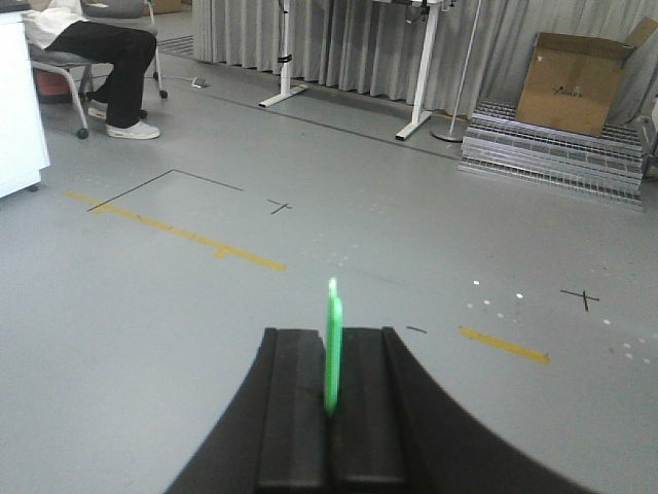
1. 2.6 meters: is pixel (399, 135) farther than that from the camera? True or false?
true
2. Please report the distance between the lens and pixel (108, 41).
around 2.67 meters
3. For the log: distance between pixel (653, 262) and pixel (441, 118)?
around 1.90 meters
